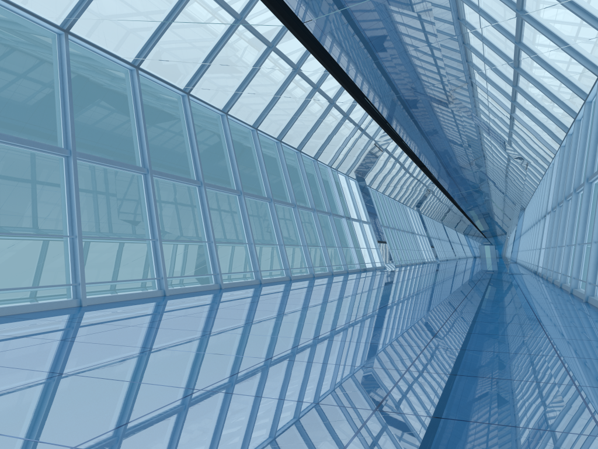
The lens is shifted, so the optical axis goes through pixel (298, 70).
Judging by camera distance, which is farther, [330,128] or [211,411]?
[330,128]

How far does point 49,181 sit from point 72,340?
48.8m

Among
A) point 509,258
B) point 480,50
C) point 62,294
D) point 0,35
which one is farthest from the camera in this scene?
point 0,35

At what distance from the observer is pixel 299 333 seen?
4807 millimetres

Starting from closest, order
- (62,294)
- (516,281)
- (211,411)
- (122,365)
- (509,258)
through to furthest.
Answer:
1. (211,411)
2. (122,365)
3. (516,281)
4. (509,258)
5. (62,294)

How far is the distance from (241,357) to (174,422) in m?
1.51

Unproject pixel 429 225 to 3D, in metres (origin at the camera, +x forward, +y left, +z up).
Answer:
(52.35, -13.82, -16.47)

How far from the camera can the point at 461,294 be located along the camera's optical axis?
9421 millimetres

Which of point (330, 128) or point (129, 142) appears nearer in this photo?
point (330, 128)

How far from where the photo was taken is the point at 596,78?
36.5 feet

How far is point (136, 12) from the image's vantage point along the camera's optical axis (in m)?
7.20

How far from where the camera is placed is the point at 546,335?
4.79 metres

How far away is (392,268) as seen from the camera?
2233 cm

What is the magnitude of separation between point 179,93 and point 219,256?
2607 centimetres

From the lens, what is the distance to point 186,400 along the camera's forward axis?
2627 millimetres

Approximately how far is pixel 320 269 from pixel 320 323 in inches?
1148

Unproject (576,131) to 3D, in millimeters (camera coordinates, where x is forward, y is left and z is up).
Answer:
(14445, -8096, -1797)

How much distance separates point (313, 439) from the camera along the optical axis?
2.09 metres

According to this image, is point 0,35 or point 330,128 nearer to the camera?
point 330,128

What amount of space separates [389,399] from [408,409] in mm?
200

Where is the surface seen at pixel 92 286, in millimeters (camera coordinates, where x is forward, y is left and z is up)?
(41609, 17373, -18200)

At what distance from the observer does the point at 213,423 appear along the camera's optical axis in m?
2.27

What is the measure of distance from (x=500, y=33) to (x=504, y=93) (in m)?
3.43
